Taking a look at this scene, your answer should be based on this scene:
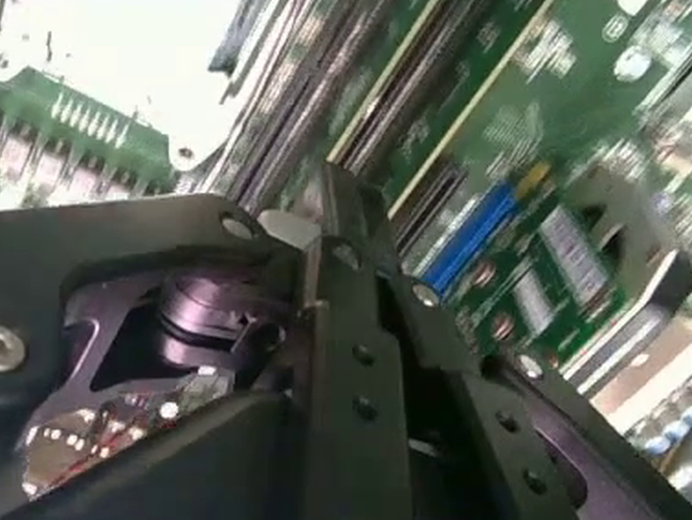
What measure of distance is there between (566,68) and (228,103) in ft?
0.301

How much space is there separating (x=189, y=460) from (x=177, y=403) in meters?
0.191

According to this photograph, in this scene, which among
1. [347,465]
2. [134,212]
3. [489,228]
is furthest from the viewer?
[489,228]

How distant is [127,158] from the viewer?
20.8 cm

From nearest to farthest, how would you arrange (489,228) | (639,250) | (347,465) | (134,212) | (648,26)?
(347,465)
(134,212)
(639,250)
(648,26)
(489,228)

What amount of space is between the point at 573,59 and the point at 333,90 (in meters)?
0.065

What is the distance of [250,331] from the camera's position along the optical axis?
11.7cm

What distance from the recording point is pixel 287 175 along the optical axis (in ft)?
0.693

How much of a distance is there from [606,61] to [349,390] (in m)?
0.146

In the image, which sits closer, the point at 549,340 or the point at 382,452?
the point at 382,452

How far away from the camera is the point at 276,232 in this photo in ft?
0.446

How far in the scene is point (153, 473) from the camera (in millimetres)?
72

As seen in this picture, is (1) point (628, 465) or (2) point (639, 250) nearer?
(1) point (628, 465)

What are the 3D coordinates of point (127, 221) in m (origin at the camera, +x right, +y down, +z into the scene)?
(-0.032, -0.006, 0.104)

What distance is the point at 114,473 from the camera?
70mm

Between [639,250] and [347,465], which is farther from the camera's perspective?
[639,250]

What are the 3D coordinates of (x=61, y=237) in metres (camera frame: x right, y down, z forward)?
(-0.037, -0.003, 0.092)

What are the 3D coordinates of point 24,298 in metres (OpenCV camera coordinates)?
(-0.036, 0.004, 0.079)

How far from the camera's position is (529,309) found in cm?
18.2

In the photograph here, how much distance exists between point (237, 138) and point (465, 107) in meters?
0.067

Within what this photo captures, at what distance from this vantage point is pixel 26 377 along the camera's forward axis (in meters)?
0.070

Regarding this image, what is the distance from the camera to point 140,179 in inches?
8.32
